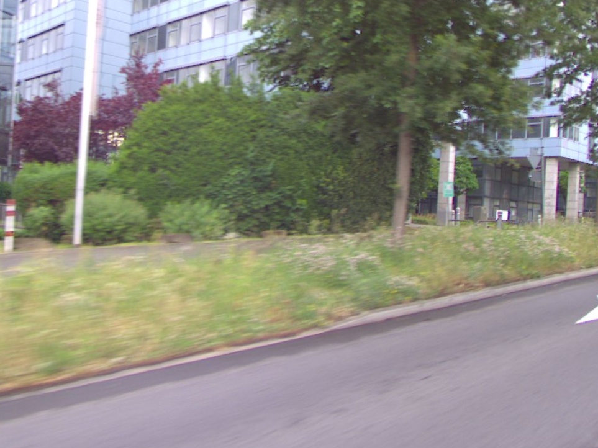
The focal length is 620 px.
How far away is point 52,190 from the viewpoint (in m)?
18.9

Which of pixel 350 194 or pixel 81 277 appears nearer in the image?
pixel 81 277

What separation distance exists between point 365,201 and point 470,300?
38.6 ft

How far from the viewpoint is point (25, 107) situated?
2836 cm

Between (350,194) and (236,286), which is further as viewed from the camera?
(350,194)

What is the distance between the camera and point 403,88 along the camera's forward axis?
10.9 m

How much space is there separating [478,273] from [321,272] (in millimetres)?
3434

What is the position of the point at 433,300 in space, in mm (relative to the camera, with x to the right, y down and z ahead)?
(1804, 1003, 9116)

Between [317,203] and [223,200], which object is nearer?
[223,200]

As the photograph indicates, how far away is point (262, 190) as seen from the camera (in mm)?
18201

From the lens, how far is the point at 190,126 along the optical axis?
17.6 metres

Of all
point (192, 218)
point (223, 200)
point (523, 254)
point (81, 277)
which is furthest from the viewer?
point (223, 200)

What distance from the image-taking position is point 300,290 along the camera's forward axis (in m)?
8.34

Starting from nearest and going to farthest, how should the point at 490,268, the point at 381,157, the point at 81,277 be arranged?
the point at 81,277 → the point at 490,268 → the point at 381,157

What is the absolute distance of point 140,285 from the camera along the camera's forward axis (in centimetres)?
749

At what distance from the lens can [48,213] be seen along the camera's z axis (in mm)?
16685

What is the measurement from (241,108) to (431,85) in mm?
8429

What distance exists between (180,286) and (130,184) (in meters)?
11.3

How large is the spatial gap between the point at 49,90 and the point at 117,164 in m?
12.4

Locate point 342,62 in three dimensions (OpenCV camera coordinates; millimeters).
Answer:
(864, -3204, 13034)

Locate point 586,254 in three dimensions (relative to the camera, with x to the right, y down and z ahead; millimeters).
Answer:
(6264, 630, 15361)

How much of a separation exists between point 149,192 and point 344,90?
24.5ft

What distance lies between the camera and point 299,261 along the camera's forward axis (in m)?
8.99
